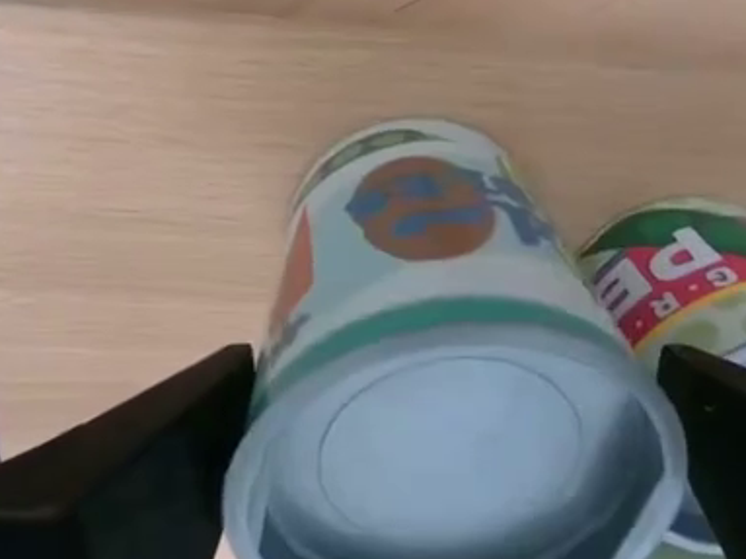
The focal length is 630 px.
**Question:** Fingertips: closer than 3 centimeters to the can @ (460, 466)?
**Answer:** yes

